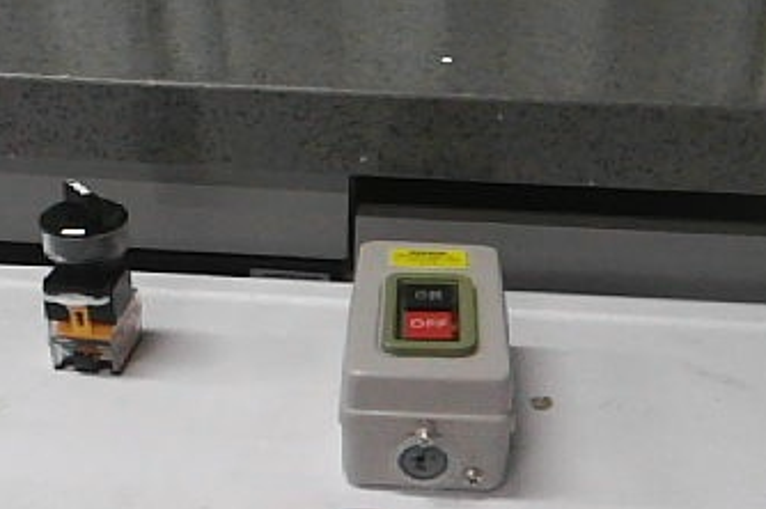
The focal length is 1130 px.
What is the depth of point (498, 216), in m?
0.513
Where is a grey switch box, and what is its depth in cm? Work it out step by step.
Location: (427, 418)
Edges: (345, 365), (510, 365)
Span in pixels = 510 - 345 = 165 px
Real span ≈ 5.5 cm
Distance = focal length * real span / span in pixels = 1130 * 5.5 / 165 = 37.7 cm
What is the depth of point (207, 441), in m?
0.422
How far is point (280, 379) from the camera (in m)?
0.459
